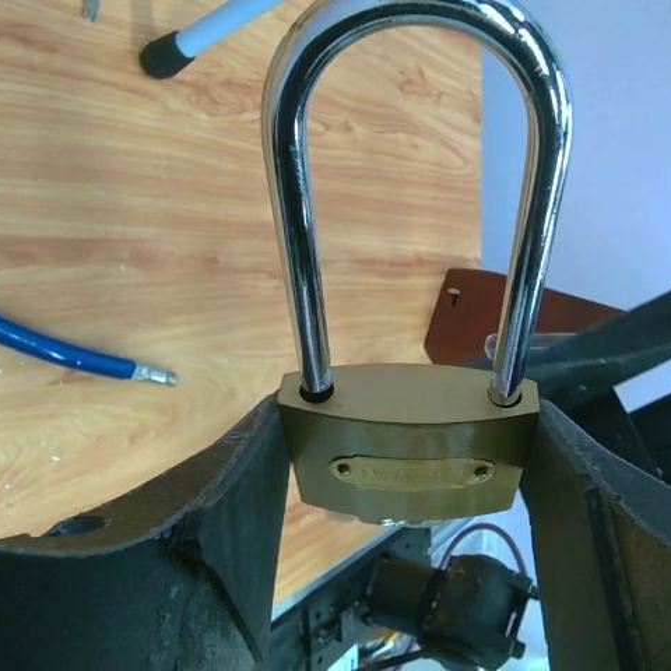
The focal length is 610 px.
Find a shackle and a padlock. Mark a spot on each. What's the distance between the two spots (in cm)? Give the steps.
Shackle: pixel (334, 28), depth ≈ 8.2 cm
Padlock: pixel (408, 443), depth ≈ 12.3 cm
Difference across the image ≈ 6.4 cm
Depth difference = 12.3 − 8.2 = 4.1 cm
Total distance = √(difference across the image² + depth difference²) = √(6.4² + 4.1²) = 7.6 cm
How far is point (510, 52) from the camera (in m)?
0.081
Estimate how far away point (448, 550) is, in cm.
68.7
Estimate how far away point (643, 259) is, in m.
0.705
